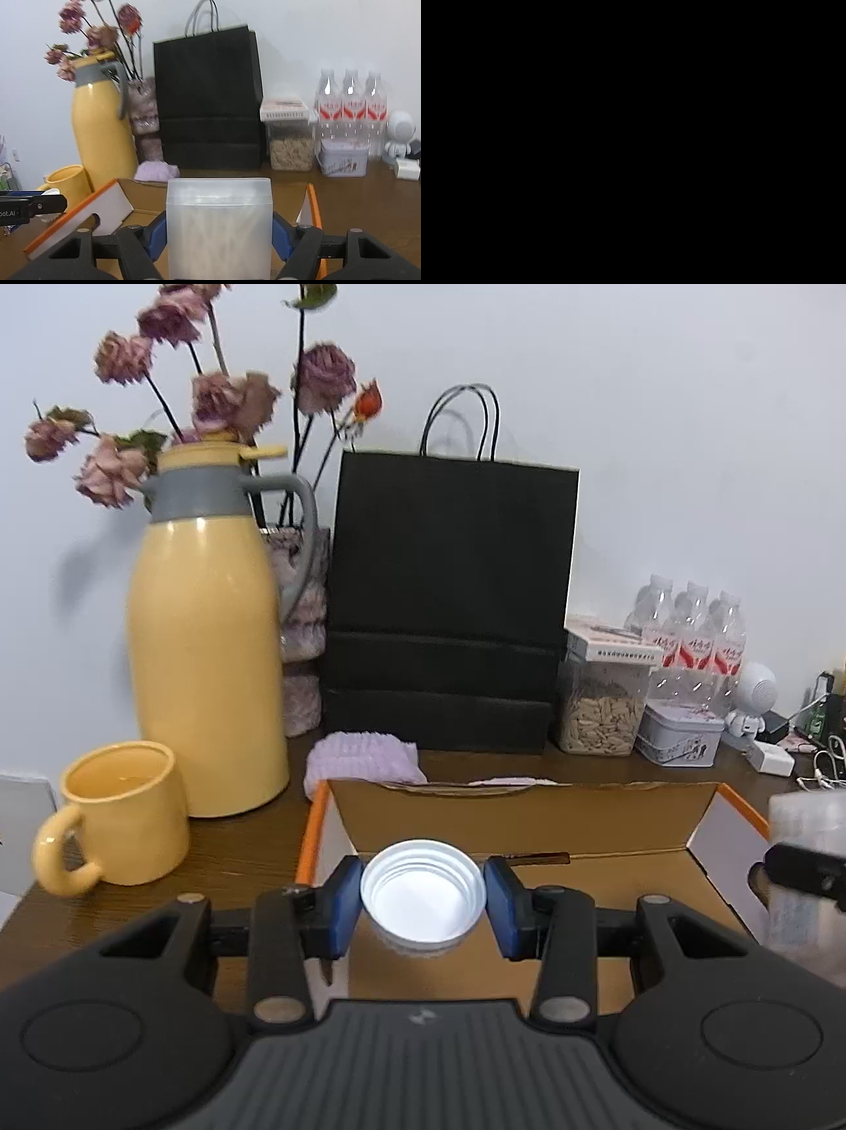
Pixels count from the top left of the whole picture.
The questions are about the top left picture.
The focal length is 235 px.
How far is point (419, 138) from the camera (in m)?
0.474
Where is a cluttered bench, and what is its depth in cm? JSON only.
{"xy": [394, 215], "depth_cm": 30.3}
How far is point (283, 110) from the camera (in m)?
0.432
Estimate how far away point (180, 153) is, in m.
0.589
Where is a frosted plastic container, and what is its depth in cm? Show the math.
Position in the image: (219, 228)
Edge pixels: (166, 231), (272, 231)
Size in the image = 272 - 166 = 106 px
Actual size ≈ 5.4 cm
Depth = focal length * actual size / size in the image = 235 * 5.4 / 106 = 12.0 cm
